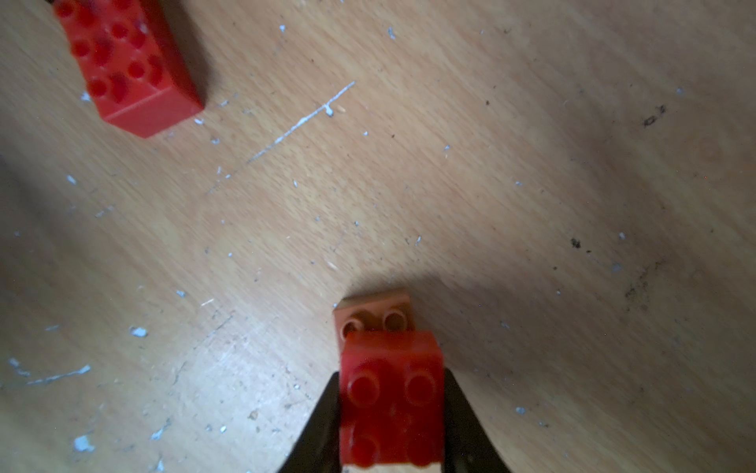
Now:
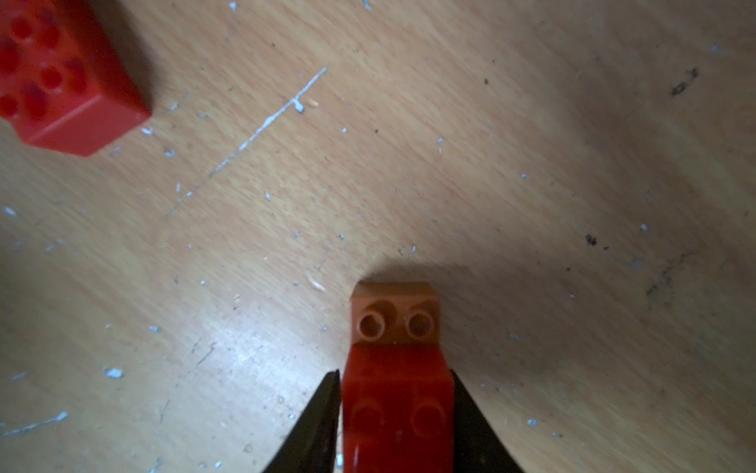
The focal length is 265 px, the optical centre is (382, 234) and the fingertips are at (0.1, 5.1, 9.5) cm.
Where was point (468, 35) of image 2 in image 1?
[474, 65]
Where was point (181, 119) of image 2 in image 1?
[229, 113]
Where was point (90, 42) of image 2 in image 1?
[166, 46]
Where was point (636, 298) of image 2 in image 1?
[616, 299]
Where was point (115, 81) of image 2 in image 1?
[181, 77]
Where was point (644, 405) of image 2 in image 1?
[625, 401]
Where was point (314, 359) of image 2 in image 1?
[323, 333]
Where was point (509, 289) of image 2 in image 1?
[502, 281]
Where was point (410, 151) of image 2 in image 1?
[420, 154]
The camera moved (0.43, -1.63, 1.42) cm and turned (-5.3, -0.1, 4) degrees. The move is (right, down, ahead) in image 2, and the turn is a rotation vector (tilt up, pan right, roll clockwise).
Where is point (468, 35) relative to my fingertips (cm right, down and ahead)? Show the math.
In image 1: (474, 65)
Lens distortion: small, but non-square pixels can throw off triangulation
Depth ~ 10.6 cm
Right of the camera ~ 3.5 cm
Down from the camera ~ -7.4 cm
From the fingertips = (right, down, depth) - fingertips = (3.5, -7.4, 10.6) - (0.1, 5.1, 9.5) = (3.4, -12.5, 1.1) cm
Between the fingers? no
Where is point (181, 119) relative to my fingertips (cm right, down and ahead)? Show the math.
In image 1: (229, 113)
Lens distortion: small
With the camera's turn undone = (229, 113) rotated by (5.3, 0.1, -4) degrees = (213, 94)
Shift in x = 213 - 181 = 32 px
Pixels from centre = 213 - 382 = -169 px
Depth = (focal length * move right - pixels from centre * move ahead) / shift = (265 * 0.43 - (-169) * 1.42) / 32 = (113.95 - (-239.98)) / 32 = 353.93 / 32 = 11.1 cm
Right of the camera ~ -8.4 cm
Down from the camera ~ -4.5 cm
From the fingertips = (right, down, depth) - fingertips = (-8.4, -4.5, 11.1) - (0.1, 5.1, 9.5) = (-8.5, -9.6, 1.6) cm
Between the fingers? no
